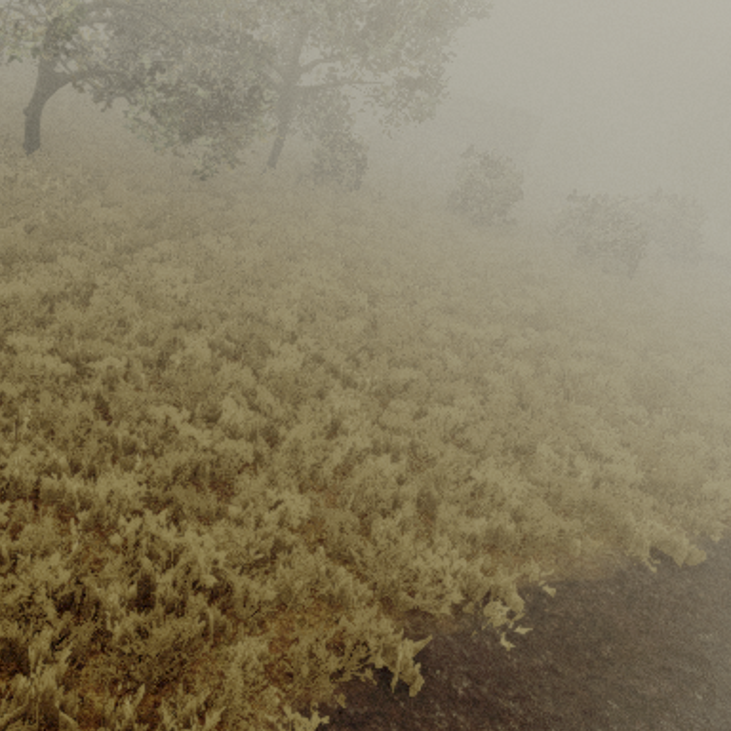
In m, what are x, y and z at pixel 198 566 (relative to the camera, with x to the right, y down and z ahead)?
(-1.52, 1.77, 5.57)

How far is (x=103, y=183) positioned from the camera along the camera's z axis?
15.4 metres

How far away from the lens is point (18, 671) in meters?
4.68

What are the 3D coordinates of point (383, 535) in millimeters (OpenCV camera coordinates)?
(147, 1652, 6306)

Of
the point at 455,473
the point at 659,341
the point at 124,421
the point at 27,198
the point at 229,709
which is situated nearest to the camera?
the point at 229,709

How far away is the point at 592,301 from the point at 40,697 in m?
18.6

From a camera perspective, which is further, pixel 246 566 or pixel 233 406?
pixel 233 406

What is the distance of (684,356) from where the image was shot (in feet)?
53.8

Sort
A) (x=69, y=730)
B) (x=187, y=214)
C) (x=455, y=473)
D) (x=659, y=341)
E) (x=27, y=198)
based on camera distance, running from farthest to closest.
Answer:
(x=659, y=341), (x=187, y=214), (x=27, y=198), (x=455, y=473), (x=69, y=730)

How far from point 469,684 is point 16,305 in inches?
302

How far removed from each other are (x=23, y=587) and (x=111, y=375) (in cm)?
357

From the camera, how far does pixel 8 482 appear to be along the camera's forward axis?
5.99 metres

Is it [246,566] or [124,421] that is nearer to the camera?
[246,566]

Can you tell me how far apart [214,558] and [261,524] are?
3.54 feet

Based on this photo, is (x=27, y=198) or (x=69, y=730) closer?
(x=69, y=730)

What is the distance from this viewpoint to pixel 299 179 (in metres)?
23.3

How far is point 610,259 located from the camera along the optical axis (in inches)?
961

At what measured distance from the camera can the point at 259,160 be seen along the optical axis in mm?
24339

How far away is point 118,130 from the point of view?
22154 mm

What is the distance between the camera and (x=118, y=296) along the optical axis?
956cm
